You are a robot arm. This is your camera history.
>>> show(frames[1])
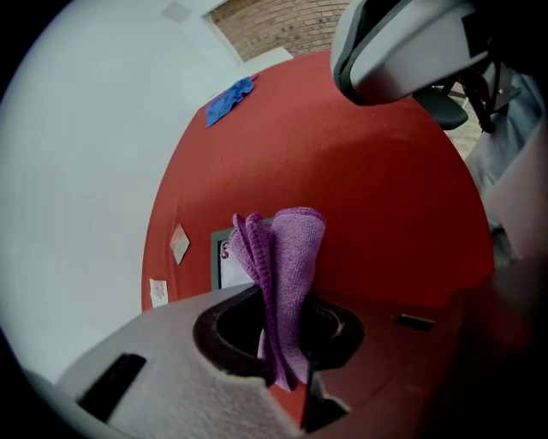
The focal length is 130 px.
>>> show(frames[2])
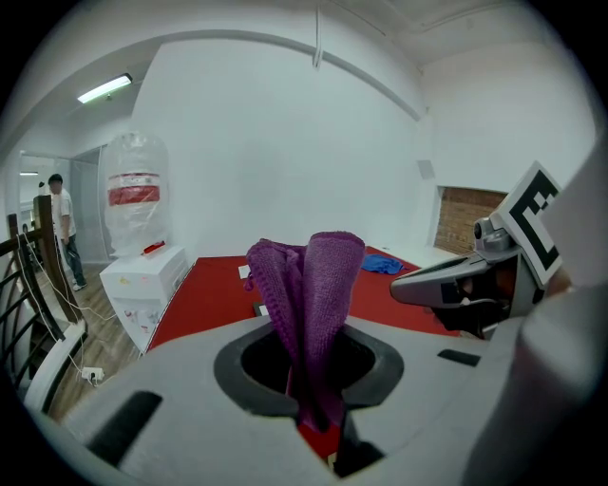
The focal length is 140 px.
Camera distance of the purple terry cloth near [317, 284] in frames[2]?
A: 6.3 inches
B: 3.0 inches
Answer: B
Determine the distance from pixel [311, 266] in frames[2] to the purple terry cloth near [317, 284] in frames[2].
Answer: 0.4 inches
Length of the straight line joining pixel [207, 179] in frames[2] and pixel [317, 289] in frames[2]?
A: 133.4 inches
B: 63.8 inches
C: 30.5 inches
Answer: C
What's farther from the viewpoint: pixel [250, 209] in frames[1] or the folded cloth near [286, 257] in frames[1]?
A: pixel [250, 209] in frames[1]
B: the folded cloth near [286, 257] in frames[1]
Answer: A
